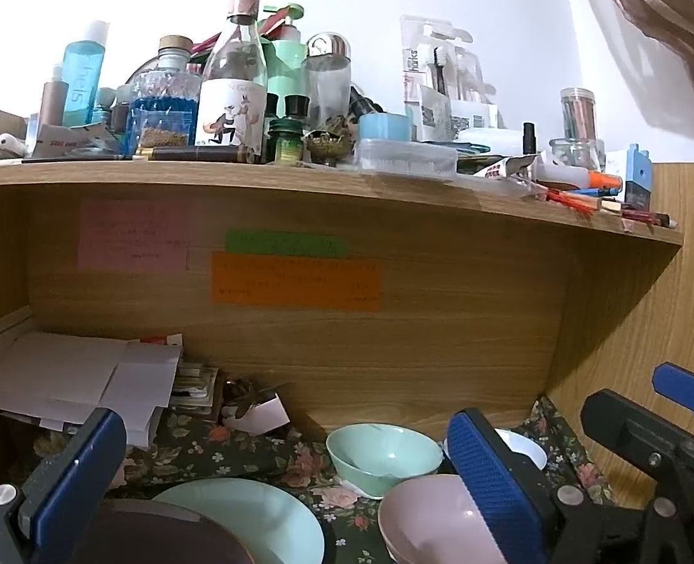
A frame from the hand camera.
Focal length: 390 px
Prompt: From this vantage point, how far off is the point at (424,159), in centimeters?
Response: Approximately 23.2 cm.

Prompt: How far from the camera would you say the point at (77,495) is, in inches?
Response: Approximately 2.4 in.

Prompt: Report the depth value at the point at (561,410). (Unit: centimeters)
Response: Approximately 53.1 cm.

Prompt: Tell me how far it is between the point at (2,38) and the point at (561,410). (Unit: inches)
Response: Approximately 40.9 in.

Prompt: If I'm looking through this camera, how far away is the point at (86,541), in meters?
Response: Approximately 0.247 m.

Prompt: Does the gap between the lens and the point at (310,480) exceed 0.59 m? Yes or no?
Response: No.

